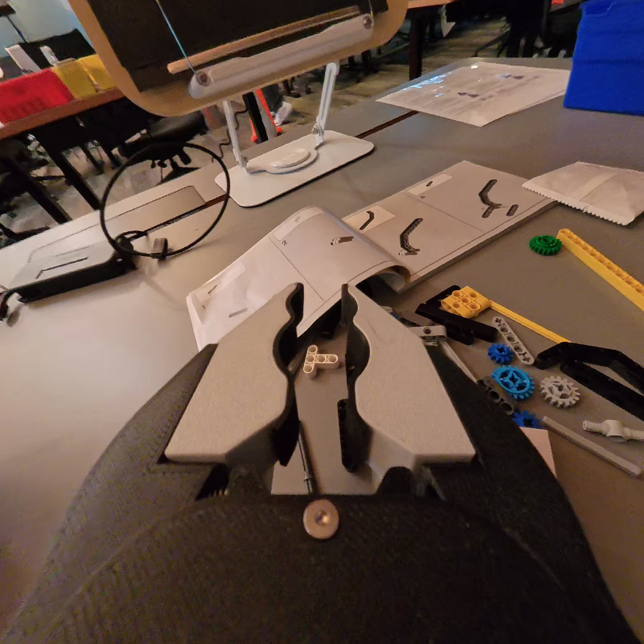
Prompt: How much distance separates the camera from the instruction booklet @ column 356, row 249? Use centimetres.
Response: approx. 24 centimetres

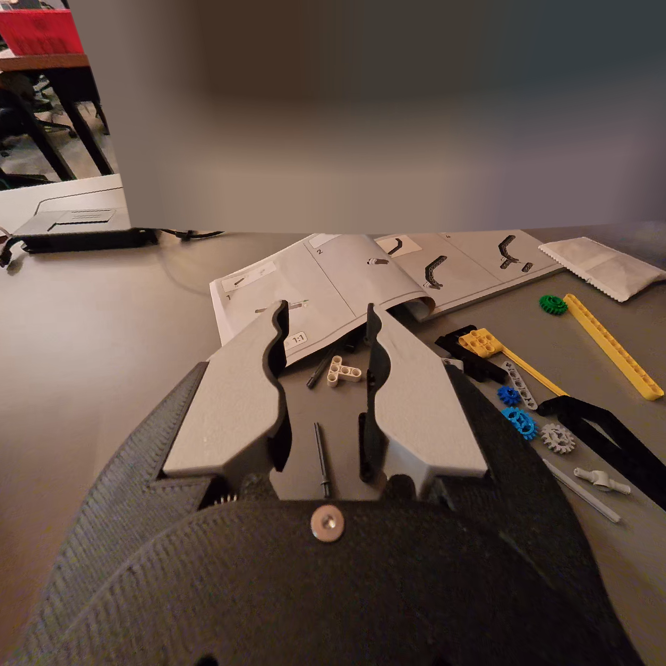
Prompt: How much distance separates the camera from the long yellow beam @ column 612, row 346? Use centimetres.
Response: approx. 22 centimetres

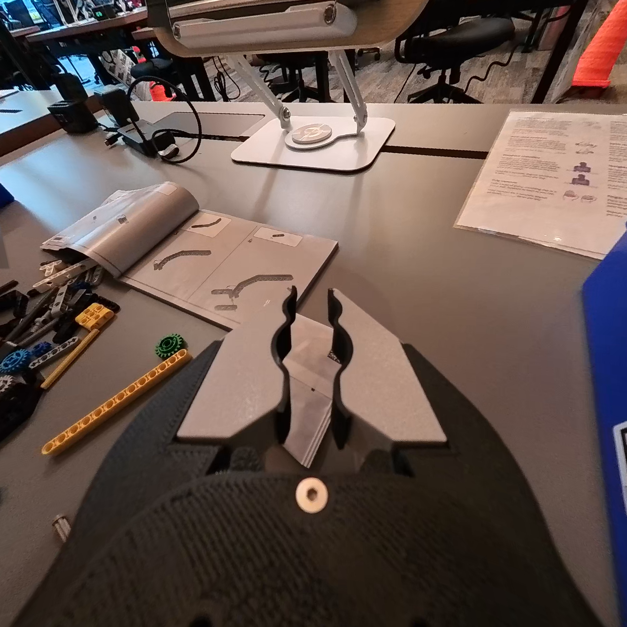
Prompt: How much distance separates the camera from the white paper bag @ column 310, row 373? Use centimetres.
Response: approx. 17 centimetres

